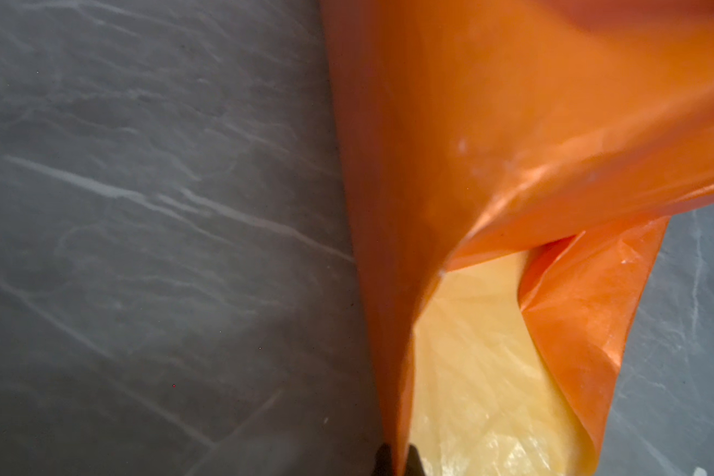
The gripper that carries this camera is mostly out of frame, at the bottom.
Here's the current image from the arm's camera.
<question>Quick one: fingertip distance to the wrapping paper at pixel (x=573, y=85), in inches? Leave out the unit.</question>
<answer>3.5</answer>
